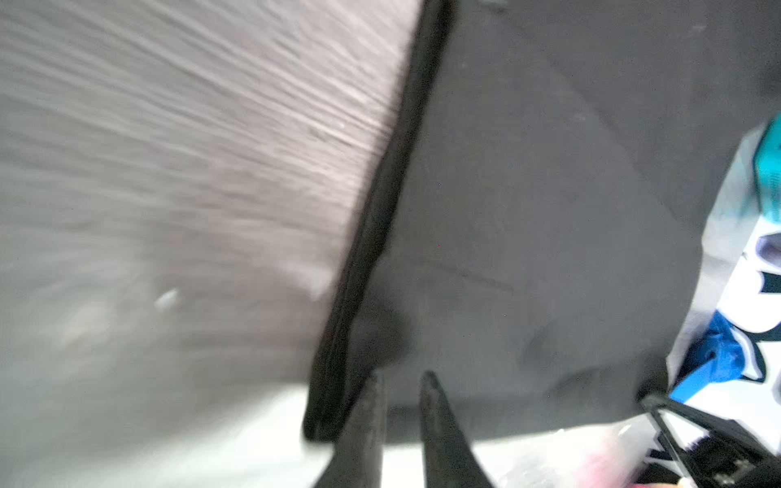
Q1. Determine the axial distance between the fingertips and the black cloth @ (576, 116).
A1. ~5.8 centimeters

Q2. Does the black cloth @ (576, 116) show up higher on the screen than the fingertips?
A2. yes

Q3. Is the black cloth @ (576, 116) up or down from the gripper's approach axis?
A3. up

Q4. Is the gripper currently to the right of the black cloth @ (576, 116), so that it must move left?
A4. no

